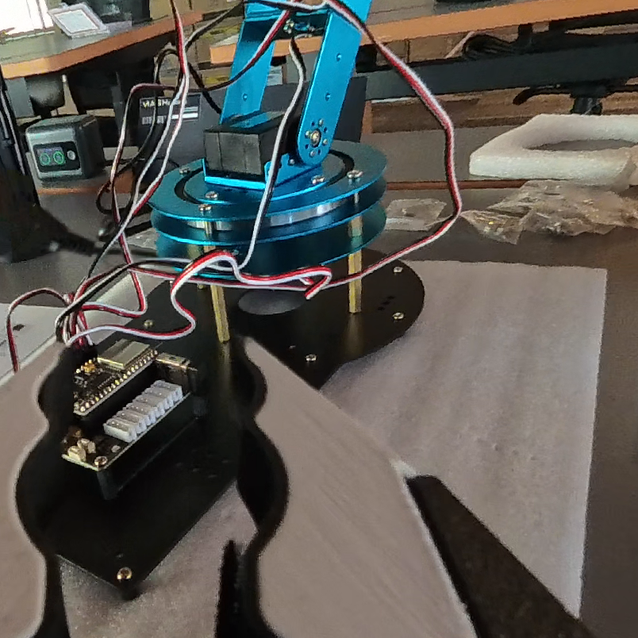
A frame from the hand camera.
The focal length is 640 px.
Depth estimate for the white foam sheet at (496, 390), please. Give it in mm.

It's roughly 302 millimetres from the lens.

If you measured straight from the spot at (276, 255) to the white foam sheet at (496, 390) with a ruler, what would you get in mm?

About 113 millimetres apart.

At what distance from the camera does the spot at (637, 88) appear in mm?

I'd estimate 2314 millimetres.

Of the two, the spot at (316, 367) and the spot at (547, 244), which is closest to the camera?

Should be the spot at (316, 367).

camera to the spot at (413, 115) distance pls
Give it in mm.

Close to 3669 millimetres.

How far from the camera would you say the spot at (224, 155) is in mm?

Looks like 325 millimetres.

